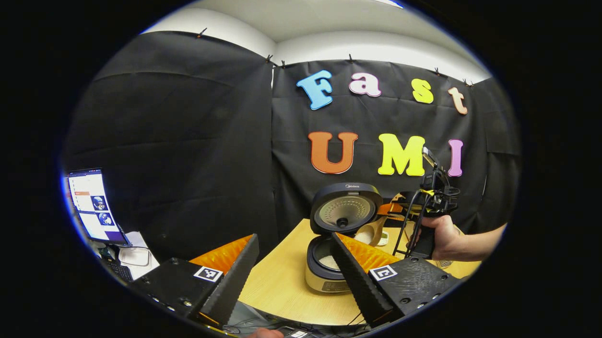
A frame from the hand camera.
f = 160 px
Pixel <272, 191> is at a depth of 103 centimetres.
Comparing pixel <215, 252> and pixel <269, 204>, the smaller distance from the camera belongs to pixel <215, 252>.
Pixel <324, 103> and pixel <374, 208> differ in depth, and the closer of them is pixel <374, 208>.
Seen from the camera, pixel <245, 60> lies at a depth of 70 centimetres.
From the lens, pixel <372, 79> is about 81 centimetres away.
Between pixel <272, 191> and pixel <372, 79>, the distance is 115 centimetres.
